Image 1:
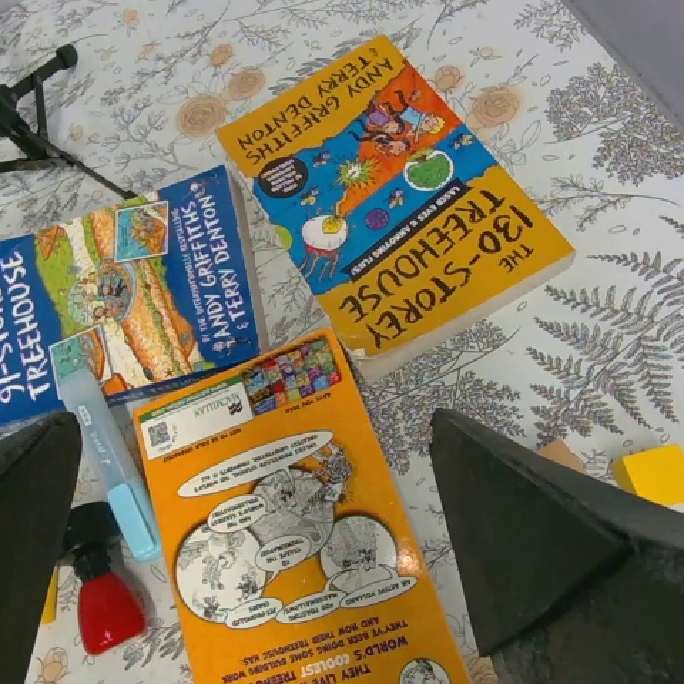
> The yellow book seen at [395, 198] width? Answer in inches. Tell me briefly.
Just about 5.0 inches.
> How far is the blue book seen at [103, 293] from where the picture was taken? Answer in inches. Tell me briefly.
The blue book seen at [103, 293] sits about 15.6 inches away.
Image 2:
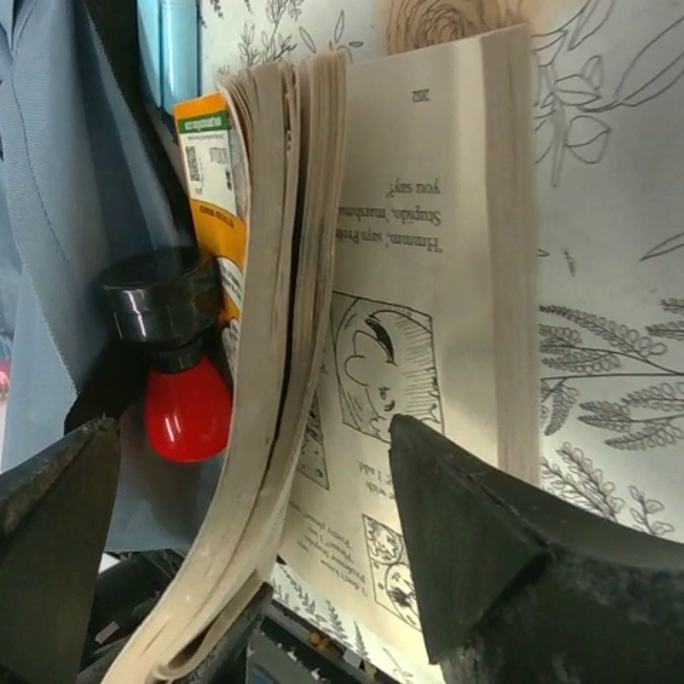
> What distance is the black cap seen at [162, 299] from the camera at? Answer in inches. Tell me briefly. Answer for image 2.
Depth: 8.2 inches.
